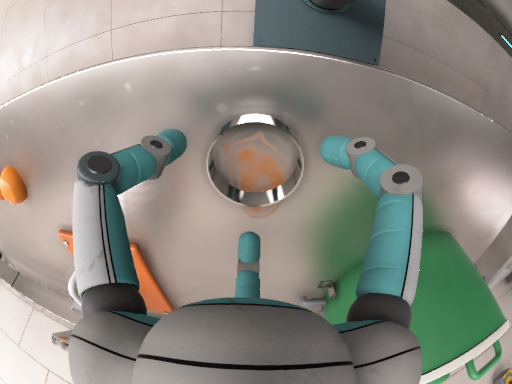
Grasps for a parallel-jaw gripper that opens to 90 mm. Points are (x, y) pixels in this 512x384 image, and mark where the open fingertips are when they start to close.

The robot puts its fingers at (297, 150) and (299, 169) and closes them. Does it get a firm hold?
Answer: No

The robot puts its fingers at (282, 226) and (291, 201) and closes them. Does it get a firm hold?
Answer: No

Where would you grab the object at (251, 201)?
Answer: [[284, 160], [312, 161]]

